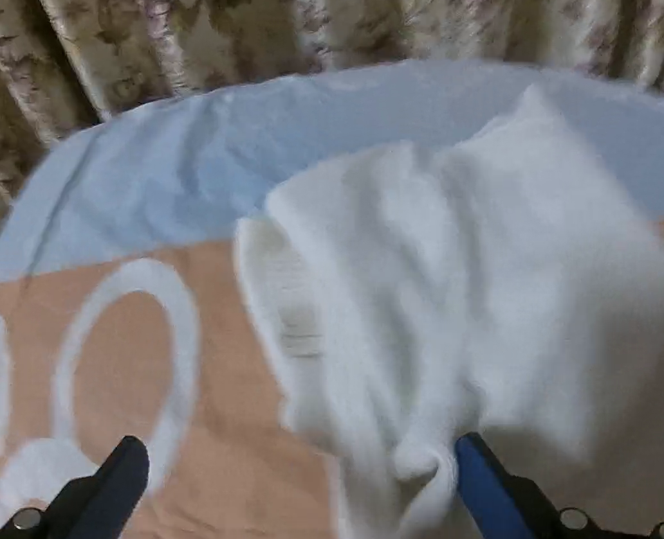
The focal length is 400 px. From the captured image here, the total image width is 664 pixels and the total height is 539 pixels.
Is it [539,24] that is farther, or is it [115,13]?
[539,24]

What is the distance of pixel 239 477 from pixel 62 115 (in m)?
0.642

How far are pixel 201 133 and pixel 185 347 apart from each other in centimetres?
21.3

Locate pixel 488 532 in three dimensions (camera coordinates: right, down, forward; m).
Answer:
(0.041, 0.064, 0.078)

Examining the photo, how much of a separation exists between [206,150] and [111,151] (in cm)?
11.1

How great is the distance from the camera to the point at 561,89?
0.348 metres

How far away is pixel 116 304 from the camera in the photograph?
219mm

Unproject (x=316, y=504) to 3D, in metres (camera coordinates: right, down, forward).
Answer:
(-0.005, 0.096, 0.142)

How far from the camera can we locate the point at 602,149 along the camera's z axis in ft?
0.917

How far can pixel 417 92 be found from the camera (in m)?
0.341

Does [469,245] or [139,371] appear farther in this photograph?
[139,371]

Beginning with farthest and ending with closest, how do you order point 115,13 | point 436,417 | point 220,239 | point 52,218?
point 115,13, point 52,218, point 220,239, point 436,417

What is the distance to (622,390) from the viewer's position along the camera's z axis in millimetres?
114

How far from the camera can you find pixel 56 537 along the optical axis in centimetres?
5.0

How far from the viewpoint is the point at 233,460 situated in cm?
15.6

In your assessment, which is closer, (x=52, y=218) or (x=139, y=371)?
(x=139, y=371)

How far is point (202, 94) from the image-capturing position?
0.373 m

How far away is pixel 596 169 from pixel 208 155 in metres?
0.277

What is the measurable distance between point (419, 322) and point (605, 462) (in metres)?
0.091

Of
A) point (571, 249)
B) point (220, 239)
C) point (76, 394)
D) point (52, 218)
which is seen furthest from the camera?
point (52, 218)

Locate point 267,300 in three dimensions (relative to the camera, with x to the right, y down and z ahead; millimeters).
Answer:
(-30, 15, 187)

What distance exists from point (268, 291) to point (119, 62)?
1.876 feet

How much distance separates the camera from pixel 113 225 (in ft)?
0.871
